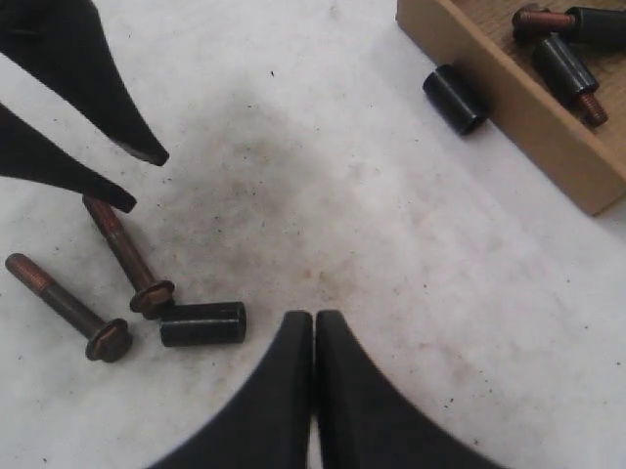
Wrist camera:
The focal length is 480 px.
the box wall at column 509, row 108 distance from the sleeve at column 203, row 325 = 0.174 m
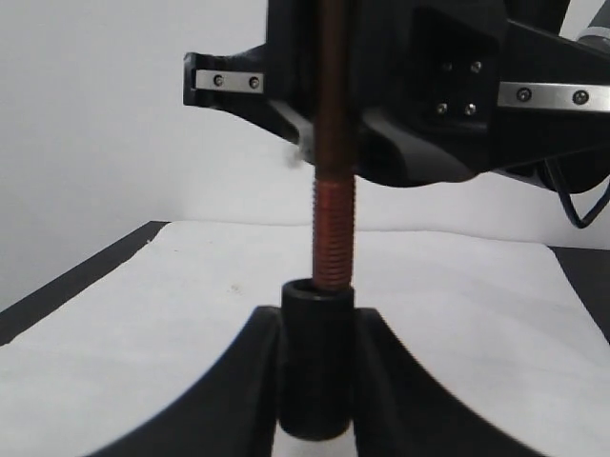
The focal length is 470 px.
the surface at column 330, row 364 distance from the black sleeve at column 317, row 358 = 0.003 m
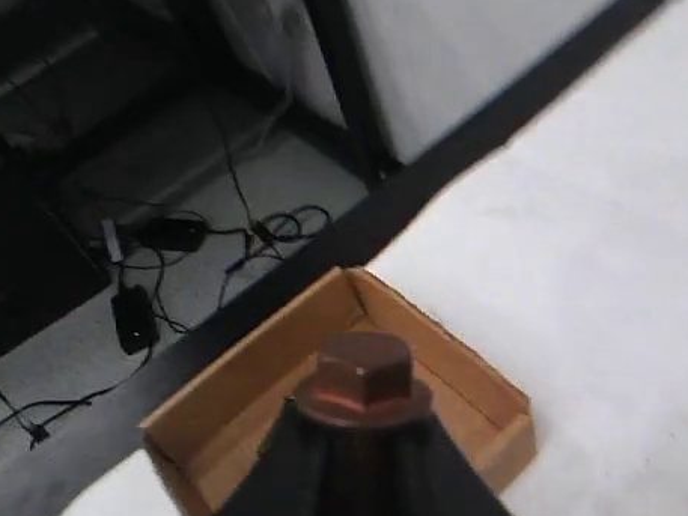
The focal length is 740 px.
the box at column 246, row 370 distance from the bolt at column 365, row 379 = 0.355 m
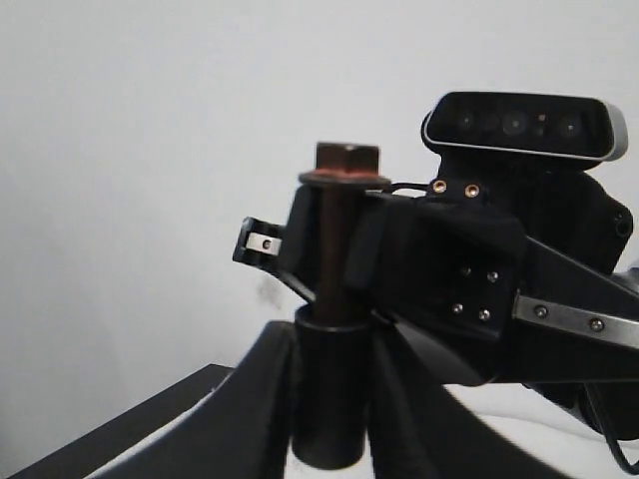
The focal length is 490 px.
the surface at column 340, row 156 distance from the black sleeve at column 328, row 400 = 0.051 m
